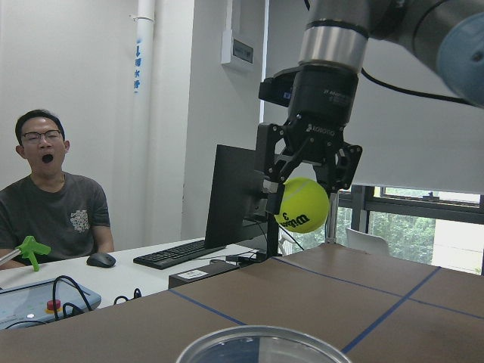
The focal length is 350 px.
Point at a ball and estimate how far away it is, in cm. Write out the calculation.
Position in the image: (305, 206)
Edges: (296, 232), (312, 180)
Apparent size = √((312 - 296)² + (232 - 180)²) = 54 px
Real size ≈ 6.4 cm
Depth = focal length · real size / apparent size = 350 · 6.4 / 54 = 41.5 cm
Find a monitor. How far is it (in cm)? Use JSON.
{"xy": [237, 218], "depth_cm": 118.3}
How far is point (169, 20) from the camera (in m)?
2.518
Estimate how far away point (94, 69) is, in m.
2.563
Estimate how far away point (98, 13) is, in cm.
254.8
